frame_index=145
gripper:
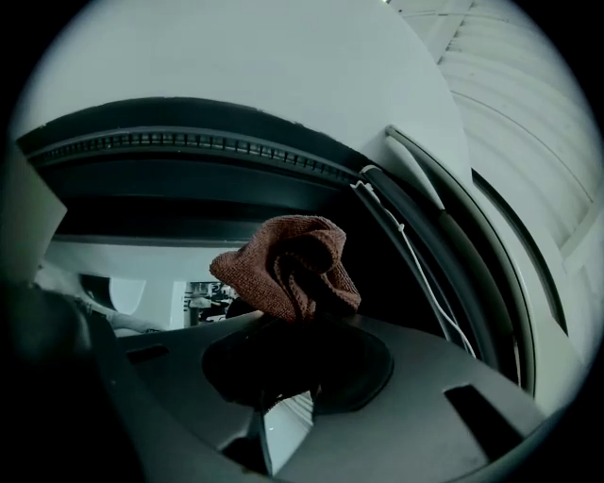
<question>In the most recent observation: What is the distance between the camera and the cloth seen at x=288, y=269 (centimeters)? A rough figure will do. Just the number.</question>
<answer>9</answer>
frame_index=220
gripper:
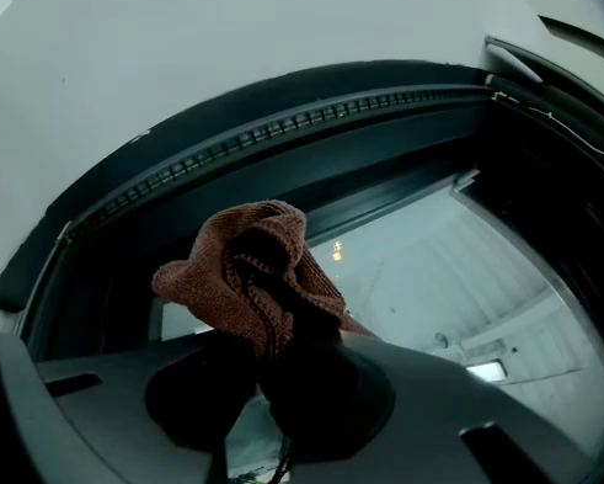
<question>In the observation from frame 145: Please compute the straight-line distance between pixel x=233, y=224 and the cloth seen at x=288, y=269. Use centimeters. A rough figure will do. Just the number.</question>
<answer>18</answer>
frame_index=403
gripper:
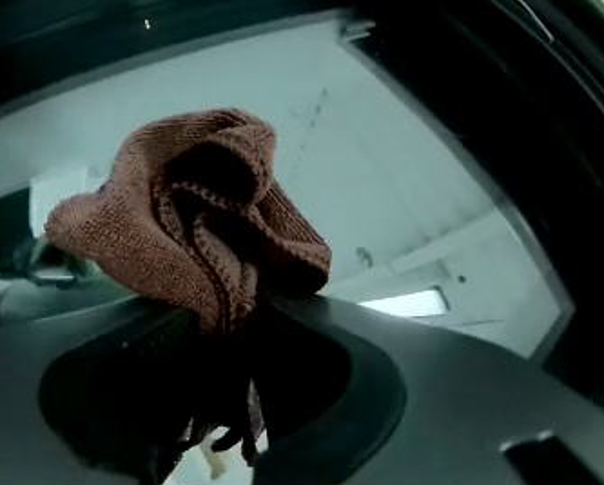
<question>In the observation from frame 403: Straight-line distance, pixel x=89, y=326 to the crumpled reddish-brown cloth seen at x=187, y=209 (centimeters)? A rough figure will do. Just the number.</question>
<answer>5</answer>
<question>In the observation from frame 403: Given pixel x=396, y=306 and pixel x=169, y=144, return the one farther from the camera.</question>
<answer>pixel x=396, y=306</answer>
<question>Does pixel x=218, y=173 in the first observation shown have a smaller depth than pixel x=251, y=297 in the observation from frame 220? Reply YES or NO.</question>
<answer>NO</answer>
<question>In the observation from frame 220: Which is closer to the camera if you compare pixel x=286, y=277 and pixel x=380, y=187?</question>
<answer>pixel x=286, y=277</answer>
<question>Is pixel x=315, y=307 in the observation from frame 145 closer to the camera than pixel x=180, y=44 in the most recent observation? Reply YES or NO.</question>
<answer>YES</answer>
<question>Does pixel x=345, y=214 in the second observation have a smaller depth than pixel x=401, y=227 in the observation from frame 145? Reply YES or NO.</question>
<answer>NO</answer>
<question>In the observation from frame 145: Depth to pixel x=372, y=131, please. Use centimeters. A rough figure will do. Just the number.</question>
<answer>20</answer>
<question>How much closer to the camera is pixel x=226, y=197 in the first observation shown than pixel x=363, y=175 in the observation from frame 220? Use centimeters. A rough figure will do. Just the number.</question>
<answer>6</answer>
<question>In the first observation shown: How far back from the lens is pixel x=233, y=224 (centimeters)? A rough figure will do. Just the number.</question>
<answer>23</answer>
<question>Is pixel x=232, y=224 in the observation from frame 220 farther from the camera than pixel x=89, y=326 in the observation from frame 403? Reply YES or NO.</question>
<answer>YES</answer>
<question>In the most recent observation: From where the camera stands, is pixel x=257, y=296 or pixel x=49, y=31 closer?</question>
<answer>pixel x=257, y=296</answer>
